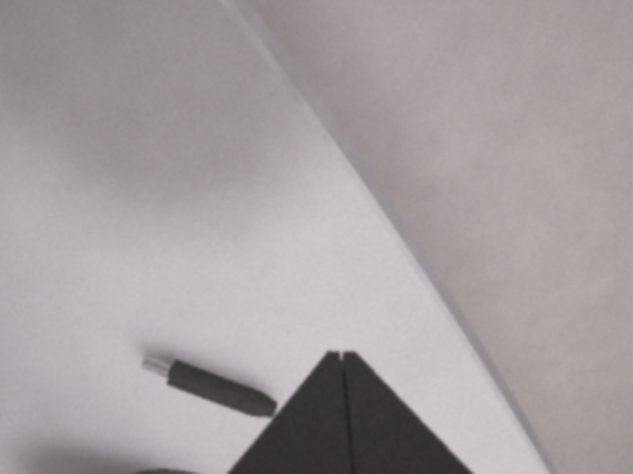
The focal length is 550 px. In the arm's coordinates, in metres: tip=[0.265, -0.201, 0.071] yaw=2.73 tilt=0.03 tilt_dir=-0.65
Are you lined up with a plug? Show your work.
Plug: at (213, 387)
Spot straight below the gripper: (336, 239)
Gap right in the image ≈ -0.040 m
Gap up in the image ≈ -0.058 m
Image right, in the arm's axes = (cos(yaw), sin(yaw)) = (cos(2.73), sin(2.73)) = (-0.916, 0.400)
Image up, in the arm's axes = (-sin(yaw), cos(yaw)) = (-0.400, -0.916)
Move = gap right × image right + gap up × image up = -0.040 × (-0.916, 0.400) + (-0.058) × (-0.400, -0.916) = (0.060, 0.037) m
Target = tip + move = (0.265, -0.201) + (0.060, 0.037) = (0.325, -0.164) m
Length of the move = √(0.060² + 0.037²) = 0.070 m
Lined up (within 0.02 m)? 0.070 ≥ 0.02, so no
